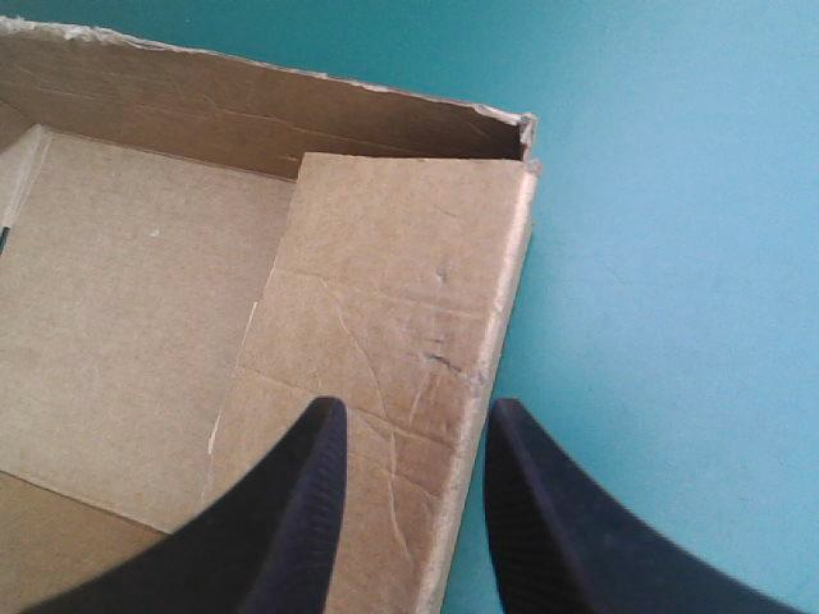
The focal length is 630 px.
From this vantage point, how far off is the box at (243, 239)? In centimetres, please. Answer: 30.1 centimetres
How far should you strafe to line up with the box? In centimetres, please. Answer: 8.0 centimetres left
